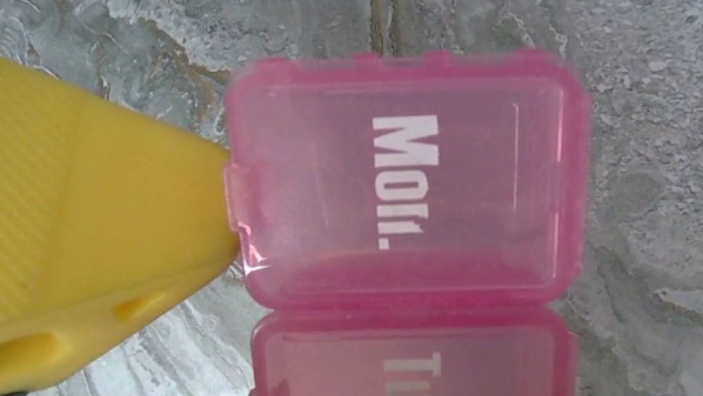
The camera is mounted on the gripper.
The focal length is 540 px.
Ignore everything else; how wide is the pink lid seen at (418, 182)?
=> Around 2.7 cm, I'd say.
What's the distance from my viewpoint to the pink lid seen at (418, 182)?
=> Approximately 6.0 cm.
